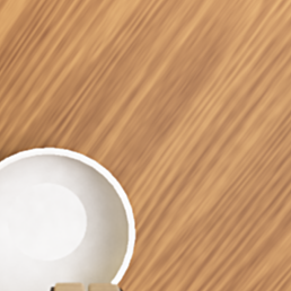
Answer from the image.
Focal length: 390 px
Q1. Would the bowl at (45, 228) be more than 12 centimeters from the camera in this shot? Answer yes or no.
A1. Yes

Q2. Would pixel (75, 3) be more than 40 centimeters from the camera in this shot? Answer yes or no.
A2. No

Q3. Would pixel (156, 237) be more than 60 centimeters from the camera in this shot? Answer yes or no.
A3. No

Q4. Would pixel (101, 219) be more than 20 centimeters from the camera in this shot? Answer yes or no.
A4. Yes

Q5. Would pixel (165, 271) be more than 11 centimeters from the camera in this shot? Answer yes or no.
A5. Yes

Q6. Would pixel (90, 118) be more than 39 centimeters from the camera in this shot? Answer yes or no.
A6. No

